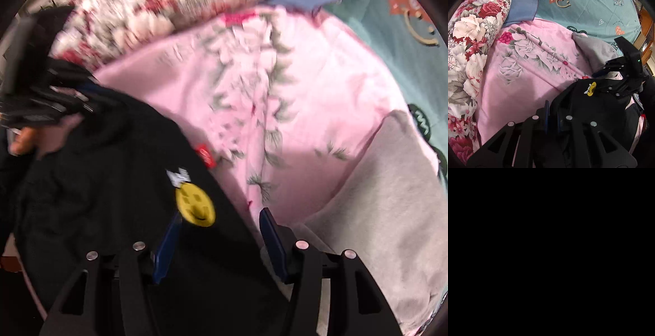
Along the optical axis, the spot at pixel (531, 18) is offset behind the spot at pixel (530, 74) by 52 mm.
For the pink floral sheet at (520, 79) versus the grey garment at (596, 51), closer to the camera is the pink floral sheet.
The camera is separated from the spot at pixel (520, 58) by 180 mm.
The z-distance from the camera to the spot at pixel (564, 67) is 224 mm.
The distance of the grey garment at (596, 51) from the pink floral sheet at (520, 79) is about 268 mm.
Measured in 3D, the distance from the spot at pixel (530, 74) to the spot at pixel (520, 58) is 50 mm.
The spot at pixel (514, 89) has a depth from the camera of 144 mm.
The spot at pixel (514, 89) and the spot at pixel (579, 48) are 298 mm apart.
